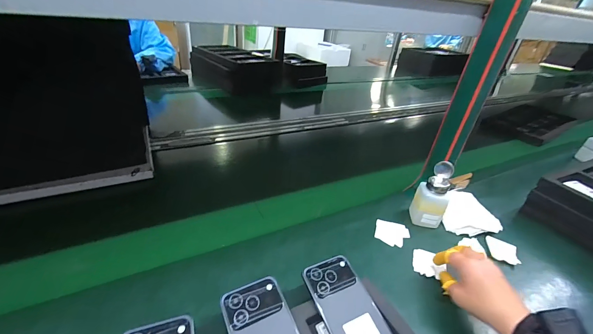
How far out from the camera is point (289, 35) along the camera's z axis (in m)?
2.385

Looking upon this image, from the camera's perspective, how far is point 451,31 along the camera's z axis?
51.4 centimetres

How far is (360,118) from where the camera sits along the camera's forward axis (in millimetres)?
1045

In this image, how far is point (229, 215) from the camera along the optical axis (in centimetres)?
54.5

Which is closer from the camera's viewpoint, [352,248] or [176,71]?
[352,248]

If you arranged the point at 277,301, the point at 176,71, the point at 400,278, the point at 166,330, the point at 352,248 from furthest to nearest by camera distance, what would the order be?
the point at 176,71 → the point at 352,248 → the point at 400,278 → the point at 277,301 → the point at 166,330

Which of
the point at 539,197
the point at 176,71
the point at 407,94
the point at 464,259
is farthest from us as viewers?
the point at 407,94

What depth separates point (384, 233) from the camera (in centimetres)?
52.5

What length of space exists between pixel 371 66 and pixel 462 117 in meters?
1.885

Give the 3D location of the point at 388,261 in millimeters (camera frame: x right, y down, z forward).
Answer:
(162, 166, 477)

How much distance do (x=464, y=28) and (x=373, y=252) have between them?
0.444m

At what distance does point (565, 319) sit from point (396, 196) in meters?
0.360

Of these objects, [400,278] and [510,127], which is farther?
[510,127]

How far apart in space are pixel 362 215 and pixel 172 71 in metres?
1.144

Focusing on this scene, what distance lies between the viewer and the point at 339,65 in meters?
2.318

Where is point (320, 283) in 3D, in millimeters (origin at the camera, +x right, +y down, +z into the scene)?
(34, 161, 375)

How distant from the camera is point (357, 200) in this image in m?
0.600

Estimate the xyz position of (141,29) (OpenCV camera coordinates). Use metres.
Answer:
(-0.719, -0.638, 1.259)

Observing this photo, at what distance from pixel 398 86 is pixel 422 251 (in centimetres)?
165.7

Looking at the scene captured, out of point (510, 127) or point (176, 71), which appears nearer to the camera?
point (510, 127)

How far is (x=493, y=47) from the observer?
0.463 meters

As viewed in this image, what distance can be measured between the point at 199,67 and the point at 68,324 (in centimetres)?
114.6

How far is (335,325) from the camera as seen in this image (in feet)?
1.127
